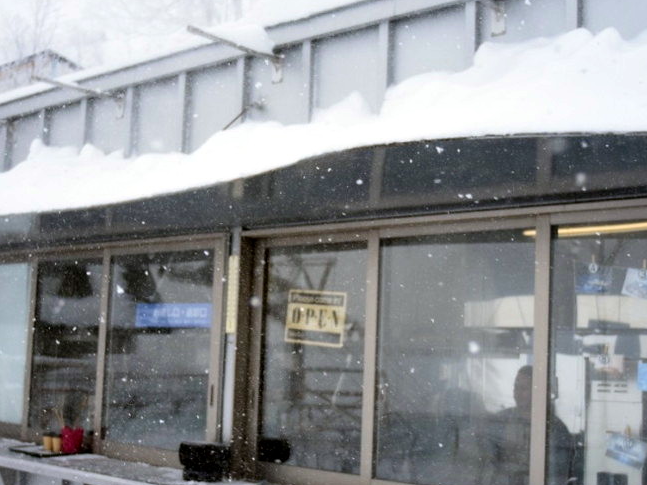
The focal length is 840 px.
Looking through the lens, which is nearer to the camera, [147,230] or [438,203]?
[438,203]

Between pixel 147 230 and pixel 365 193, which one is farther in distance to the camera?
pixel 147 230

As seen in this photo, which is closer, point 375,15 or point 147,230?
point 375,15

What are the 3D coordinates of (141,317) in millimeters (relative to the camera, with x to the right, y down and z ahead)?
(-1410, 583, 6451)

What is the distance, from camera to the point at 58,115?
715cm

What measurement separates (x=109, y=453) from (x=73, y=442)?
29 cm

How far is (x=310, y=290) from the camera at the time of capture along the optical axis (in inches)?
215

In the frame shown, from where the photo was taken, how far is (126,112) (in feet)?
21.4

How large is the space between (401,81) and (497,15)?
65 cm

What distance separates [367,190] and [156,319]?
2585 mm

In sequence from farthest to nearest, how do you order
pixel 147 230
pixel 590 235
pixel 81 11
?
pixel 81 11, pixel 147 230, pixel 590 235

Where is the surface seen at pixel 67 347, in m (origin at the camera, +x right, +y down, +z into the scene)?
(-2.18, 0.89, 7.07)

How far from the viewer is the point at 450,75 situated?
4592mm

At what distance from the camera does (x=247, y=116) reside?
5630mm

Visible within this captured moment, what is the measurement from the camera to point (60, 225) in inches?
241

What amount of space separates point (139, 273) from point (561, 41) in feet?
12.3

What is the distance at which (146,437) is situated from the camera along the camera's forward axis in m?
6.20

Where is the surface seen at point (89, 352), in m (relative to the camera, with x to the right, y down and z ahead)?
(-1.93, 0.91, 6.84)

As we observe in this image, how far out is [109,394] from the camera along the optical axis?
21.6 ft

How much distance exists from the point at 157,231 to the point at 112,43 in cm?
3919

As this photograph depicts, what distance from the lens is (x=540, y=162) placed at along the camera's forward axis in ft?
11.8

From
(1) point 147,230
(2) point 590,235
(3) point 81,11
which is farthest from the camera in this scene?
(3) point 81,11

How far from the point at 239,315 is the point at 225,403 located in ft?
1.99
